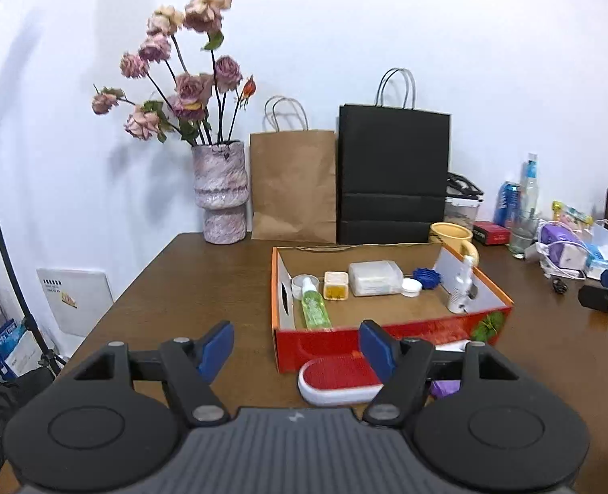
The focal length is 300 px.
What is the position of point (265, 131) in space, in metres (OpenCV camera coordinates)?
(-0.095, -0.290, 0.714)

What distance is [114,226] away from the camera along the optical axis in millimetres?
823

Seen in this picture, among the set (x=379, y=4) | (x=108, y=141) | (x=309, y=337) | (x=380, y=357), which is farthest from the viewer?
(x=108, y=141)

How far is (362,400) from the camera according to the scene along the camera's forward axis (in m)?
0.293

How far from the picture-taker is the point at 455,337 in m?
0.348

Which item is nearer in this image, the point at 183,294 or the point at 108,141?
the point at 183,294

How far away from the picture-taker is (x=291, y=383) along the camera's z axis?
13.03 inches

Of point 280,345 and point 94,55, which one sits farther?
point 94,55

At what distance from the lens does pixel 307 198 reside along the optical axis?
0.705 metres

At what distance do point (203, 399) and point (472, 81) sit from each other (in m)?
0.898

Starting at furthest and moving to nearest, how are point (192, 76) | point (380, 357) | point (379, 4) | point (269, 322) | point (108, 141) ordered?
point (108, 141) > point (379, 4) > point (192, 76) > point (269, 322) > point (380, 357)

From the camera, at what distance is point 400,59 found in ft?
2.062

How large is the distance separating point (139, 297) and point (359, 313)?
392 mm

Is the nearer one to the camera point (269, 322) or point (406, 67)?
point (269, 322)

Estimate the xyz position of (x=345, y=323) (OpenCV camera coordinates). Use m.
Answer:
(0.063, 0.114, 0.438)

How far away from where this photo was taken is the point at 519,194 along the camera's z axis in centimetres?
71.1

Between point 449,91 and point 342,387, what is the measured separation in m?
0.754

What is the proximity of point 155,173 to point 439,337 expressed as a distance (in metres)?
0.793

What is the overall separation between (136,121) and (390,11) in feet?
2.182

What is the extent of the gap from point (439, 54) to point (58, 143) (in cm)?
118.4

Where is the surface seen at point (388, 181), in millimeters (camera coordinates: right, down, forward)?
(192, -148, 650)

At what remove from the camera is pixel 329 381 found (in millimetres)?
303

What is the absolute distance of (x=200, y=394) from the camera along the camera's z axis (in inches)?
2.57
